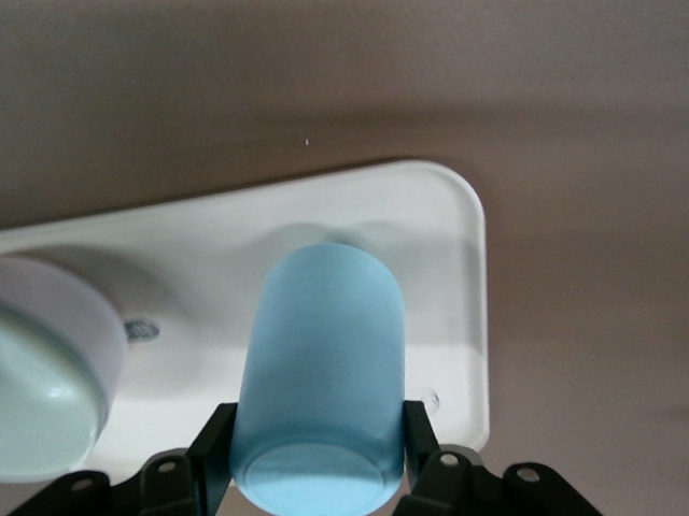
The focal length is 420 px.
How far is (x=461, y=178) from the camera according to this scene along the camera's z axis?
19.1 centimetres

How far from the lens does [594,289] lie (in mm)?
227

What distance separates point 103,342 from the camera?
0.214 meters

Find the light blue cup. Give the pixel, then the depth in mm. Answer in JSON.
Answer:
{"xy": [323, 355], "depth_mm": 130}

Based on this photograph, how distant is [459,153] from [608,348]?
159 millimetres

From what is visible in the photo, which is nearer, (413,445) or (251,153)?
(413,445)

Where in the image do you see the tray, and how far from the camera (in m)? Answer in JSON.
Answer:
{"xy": [452, 248], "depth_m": 0.212}

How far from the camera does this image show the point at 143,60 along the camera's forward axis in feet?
0.565

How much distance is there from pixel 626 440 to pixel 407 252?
227 mm

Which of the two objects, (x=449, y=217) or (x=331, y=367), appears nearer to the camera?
(x=331, y=367)

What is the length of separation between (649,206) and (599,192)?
0.090 feet

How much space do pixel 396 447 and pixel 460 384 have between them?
0.154 meters

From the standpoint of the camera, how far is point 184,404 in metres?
0.282

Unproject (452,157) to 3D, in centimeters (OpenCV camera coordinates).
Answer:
(4.8, -4.8, 19.1)

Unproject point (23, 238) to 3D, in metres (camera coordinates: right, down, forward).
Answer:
(-0.169, -0.013, 0.215)

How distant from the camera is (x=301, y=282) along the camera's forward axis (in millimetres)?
159

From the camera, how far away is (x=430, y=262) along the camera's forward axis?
0.714 feet

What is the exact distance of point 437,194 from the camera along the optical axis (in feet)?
0.648

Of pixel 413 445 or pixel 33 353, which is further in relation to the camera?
pixel 33 353
